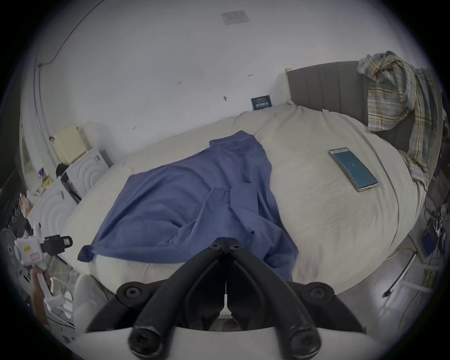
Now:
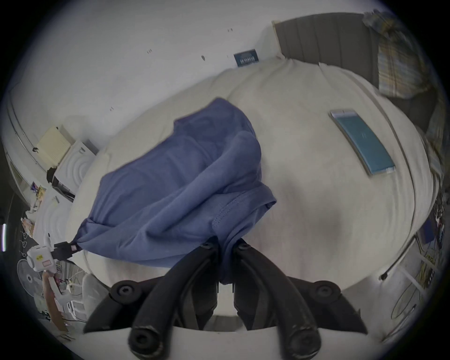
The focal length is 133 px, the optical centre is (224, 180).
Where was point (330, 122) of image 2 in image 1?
[329, 158]
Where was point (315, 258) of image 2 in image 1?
[324, 242]
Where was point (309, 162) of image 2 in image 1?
[313, 184]
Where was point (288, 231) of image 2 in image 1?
[303, 225]
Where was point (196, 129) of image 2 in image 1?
[228, 158]
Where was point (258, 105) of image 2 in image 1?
[275, 145]
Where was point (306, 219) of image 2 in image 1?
[314, 218]
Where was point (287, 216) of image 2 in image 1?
[301, 217]
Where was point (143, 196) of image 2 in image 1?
[180, 204]
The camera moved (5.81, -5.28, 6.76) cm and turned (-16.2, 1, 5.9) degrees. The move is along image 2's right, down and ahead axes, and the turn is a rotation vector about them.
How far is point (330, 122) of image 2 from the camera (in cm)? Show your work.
Same point in image 1: (329, 158)
Lens distortion: too large to triangulate
Depth by eye ≈ 18.8 cm
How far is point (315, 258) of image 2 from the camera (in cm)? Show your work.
Same point in image 1: (324, 242)
Lens distortion: too large to triangulate
Depth by eye ≈ 10.8 cm
